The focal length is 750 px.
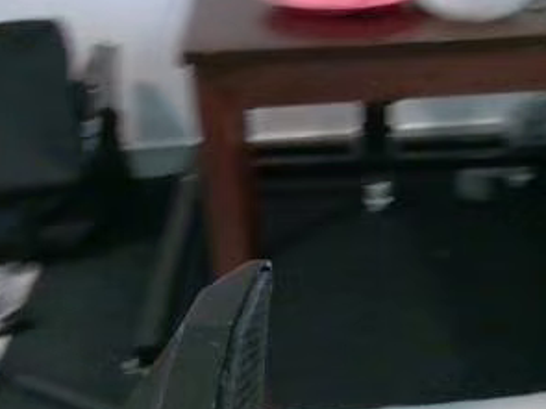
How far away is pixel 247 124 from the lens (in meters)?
0.824

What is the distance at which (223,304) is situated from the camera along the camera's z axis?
9.2 cm

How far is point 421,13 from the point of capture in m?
0.815

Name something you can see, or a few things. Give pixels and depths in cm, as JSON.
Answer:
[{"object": "dark wooden table", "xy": [517, 30], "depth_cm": 75.4}]

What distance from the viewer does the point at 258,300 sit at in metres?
0.102

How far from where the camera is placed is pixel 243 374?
0.088m

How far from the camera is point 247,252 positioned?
0.843 meters

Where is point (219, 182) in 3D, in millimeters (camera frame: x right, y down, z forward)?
(-56, -24, 805)

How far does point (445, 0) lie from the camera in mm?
784

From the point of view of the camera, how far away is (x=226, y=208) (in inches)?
32.12

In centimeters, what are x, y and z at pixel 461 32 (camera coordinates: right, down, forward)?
(19.6, -17.9, 76.1)
